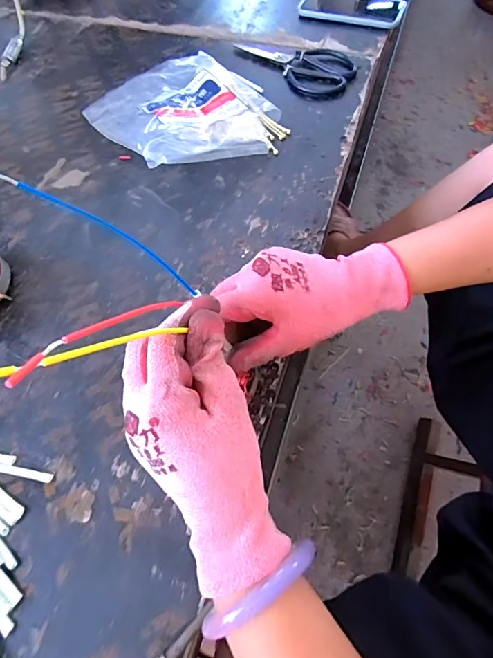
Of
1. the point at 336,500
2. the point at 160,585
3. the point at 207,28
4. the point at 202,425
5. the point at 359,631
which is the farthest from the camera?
the point at 336,500

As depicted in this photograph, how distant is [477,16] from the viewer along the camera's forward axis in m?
1.280

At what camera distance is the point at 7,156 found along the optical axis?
53.4cm

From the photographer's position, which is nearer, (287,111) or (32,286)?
(32,286)

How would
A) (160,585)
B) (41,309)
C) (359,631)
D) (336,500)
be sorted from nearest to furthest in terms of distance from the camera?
(160,585) → (359,631) → (41,309) → (336,500)

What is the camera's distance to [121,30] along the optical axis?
62.1 centimetres

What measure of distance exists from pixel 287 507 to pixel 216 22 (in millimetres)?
893

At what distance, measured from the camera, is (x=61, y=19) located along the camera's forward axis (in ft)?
2.122

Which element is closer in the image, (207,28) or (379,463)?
(207,28)

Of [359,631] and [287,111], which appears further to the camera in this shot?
[287,111]

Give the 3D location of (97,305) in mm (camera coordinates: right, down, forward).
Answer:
(-148, -33, 426)

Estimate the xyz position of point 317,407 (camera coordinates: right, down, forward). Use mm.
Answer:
(157, 148, 932)

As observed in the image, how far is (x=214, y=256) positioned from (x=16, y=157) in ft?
1.084

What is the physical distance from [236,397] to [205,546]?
7.6 centimetres

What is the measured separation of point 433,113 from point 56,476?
4.473 feet

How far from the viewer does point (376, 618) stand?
14.75 inches

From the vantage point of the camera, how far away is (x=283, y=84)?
52.7 centimetres

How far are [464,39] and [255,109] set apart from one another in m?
1.338

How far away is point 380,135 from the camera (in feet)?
3.841

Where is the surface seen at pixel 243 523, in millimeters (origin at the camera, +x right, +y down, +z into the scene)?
(0, 94, 239)

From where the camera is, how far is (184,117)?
481 mm

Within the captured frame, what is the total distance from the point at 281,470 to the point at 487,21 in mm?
1703

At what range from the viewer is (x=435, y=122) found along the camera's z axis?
1.155m
